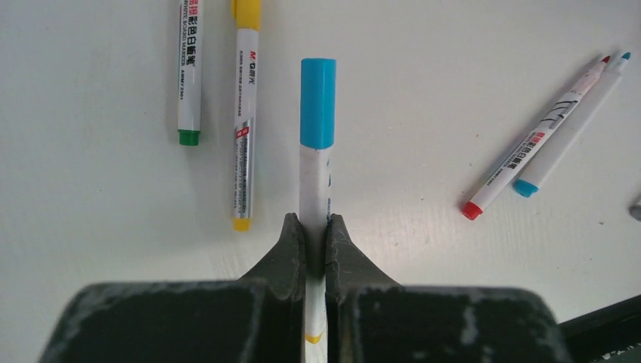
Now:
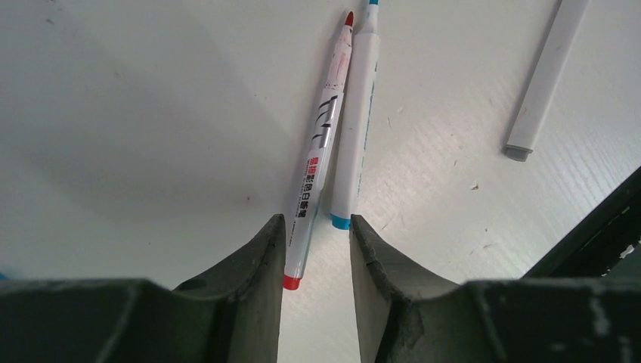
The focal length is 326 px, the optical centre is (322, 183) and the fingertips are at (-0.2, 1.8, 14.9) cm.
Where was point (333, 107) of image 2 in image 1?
[571, 107]
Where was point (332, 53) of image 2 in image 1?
[586, 74]
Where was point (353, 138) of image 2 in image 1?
[570, 136]
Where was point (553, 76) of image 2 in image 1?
out of view
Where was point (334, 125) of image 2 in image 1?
[564, 119]
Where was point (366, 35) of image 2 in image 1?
[614, 75]
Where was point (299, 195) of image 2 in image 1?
[514, 152]
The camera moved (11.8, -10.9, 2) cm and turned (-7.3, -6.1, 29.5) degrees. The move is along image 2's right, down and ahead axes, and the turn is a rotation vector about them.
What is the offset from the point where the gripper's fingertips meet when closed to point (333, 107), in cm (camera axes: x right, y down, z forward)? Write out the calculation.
Match in image 1: (571, 107)
Lens distortion: small
Corrected for the turn = (571, 107) rotated by (7.3, 6.1, -29.5) degrees = (554, -89)
Shift in x = 554 - 333 = 221 px
Pixels from centre = 554 - 322 = 232 px
Depth = (focal length * move right - pixels from centre * move ahead) / shift = (326 * 11.8 - 232 * 2) / 221 = (3846.8 - 464) / 221 = 3382.8 / 221 = 15.3 cm
Right of the camera = (x - centre x) * depth / focal length = (333 - 322) * 15.3 / 326 = 0.5 cm
Down from the camera = (y - centre y) * depth / focal length = (107 - 183) * 15.3 / 326 = -3.6 cm
Offset = (right, down, depth) - fingertips = (0.5, -3.6, 15.3) - (-0.2, 1.8, 14.9) = (0.7, -5.4, 0.4) cm
Between the fingers? no
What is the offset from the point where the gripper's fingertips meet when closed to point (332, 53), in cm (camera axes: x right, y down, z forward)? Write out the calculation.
Match in image 1: (586, 74)
Lens distortion: small
Corrected for the turn = (586, 74) rotated by (7.3, 6.1, -29.5) degrees = (554, -136)
Shift in x = 554 - 332 = 222 px
Pixels from centre = 554 - 322 = 232 px
Depth = (focal length * move right - pixels from centre * move ahead) / shift = (326 * 11.8 - 232 * 2) / 222 = (3846.8 - 464) / 222 = 3382.8 / 222 = 15.2 cm
Right of the camera = (x - centre x) * depth / focal length = (332 - 322) * 15.2 / 326 = 0.5 cm
Down from the camera = (y - centre y) * depth / focal length = (53 - 183) * 15.2 / 326 = -6.1 cm
Offset = (right, down, depth) - fingertips = (0.5, -6.1, 15.2) - (-0.2, 1.8, 14.9) = (0.7, -7.9, 0.3) cm
Between the fingers? no
